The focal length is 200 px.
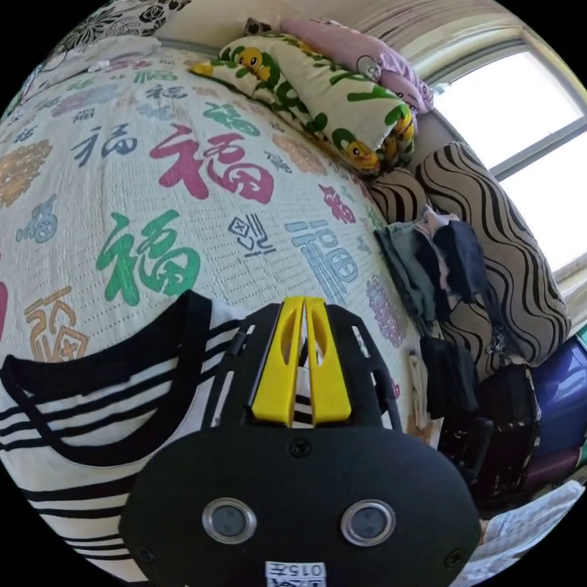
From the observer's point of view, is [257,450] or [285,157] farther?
[285,157]

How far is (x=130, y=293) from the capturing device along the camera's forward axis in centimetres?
14.9

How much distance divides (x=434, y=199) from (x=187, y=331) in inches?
39.20

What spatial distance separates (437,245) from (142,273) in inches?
26.95

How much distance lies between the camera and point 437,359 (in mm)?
374

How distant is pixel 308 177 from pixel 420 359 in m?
0.558

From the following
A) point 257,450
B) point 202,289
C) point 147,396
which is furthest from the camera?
point 202,289

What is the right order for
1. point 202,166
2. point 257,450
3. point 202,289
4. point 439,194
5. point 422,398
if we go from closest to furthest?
point 257,450 → point 202,289 → point 202,166 → point 422,398 → point 439,194

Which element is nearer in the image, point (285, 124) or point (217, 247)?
point (217, 247)

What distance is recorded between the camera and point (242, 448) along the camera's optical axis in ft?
0.150

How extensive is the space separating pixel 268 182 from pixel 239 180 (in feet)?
0.227

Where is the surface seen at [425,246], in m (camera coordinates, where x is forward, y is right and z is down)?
(0.522, 0.412, -0.149)

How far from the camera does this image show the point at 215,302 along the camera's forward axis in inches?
7.65

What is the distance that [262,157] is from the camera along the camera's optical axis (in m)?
0.375

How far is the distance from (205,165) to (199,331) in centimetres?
27.1

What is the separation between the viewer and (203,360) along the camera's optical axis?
0.168 m

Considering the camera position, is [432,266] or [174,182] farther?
[432,266]

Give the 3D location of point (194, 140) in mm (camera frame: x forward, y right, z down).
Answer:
(273, -189, -284)

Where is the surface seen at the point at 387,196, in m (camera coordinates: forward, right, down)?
(0.756, 0.416, -0.435)

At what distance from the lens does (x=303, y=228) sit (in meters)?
0.353

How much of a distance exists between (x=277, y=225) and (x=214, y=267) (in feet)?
0.460

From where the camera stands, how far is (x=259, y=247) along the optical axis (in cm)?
26.9

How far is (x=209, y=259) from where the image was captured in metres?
0.215
